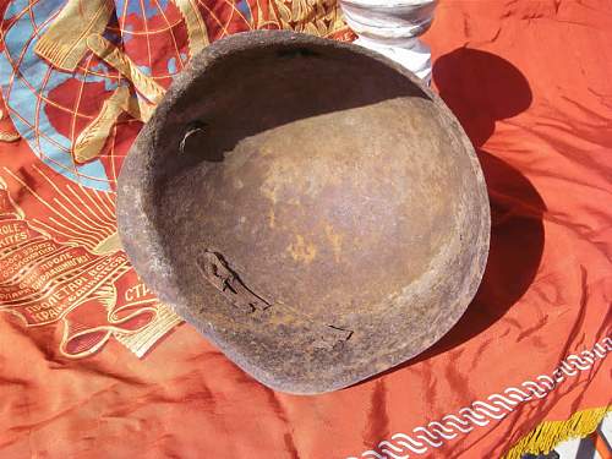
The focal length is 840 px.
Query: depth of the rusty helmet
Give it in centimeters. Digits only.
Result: 63.5
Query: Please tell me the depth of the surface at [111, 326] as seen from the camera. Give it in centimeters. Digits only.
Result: 65.2
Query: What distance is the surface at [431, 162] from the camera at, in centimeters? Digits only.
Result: 59.8
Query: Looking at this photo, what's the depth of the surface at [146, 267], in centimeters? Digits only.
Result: 54.0
